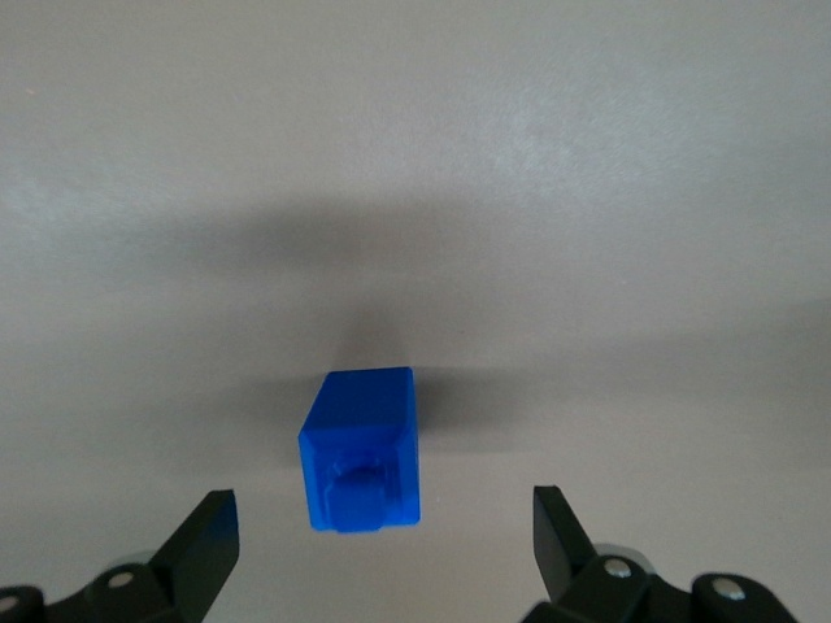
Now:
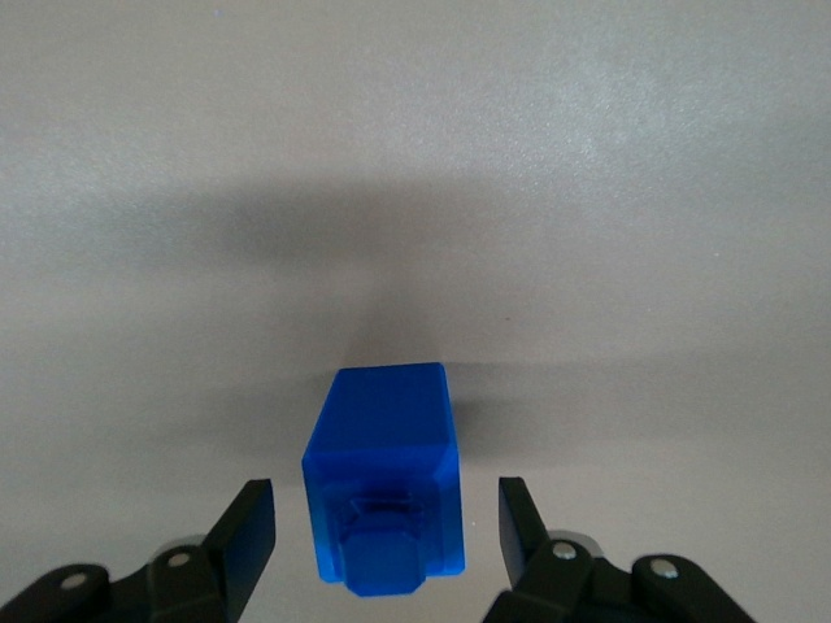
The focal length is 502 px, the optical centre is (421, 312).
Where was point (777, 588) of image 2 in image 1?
[689, 553]
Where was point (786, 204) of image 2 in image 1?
[678, 241]
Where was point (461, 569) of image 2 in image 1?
[417, 520]
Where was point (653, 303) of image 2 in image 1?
[578, 318]
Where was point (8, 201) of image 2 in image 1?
[67, 237]
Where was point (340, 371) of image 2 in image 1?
[329, 374]
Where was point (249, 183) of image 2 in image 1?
[258, 224]
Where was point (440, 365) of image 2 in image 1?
[409, 369]
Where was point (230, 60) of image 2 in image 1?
[244, 130]
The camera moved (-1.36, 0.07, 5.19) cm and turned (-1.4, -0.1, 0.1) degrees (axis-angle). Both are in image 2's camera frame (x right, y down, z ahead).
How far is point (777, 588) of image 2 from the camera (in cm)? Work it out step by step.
In image 1: (689, 553)
Lens distortion: small
Without the rotation = (689, 553) rotated by (1.4, 0.1, -0.1) degrees = (687, 538)
Parallax in x = 687 - 777 = -90 px
Pixels from centre = 687 - 421 = 266 px
Depth = (focal length × move right - pixels from centre × move ahead) / parallax = (502 × (-1.36) - 266 × 5.19) / (-90) = (-682.72 - 1380.54) / (-90) = -2063.26 / (-90) = 22.9 cm
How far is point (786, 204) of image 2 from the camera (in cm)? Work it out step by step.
In image 1: (678, 241)
Lens distortion: small
Without the rotation = (678, 241) rotated by (1.4, 0.1, -0.1) degrees = (680, 228)
Parallax in x = 680 - 786 = -106 px
Pixels from centre = 680 - 421 = 259 px
Depth = (focal length × move right - pixels from centre × move ahead) / parallax = (502 × (-1.36) - 259 × 5.19) / (-106) = (-682.72 - 1344.21) / (-106) = -2026.93 / (-106) = 19.1 cm
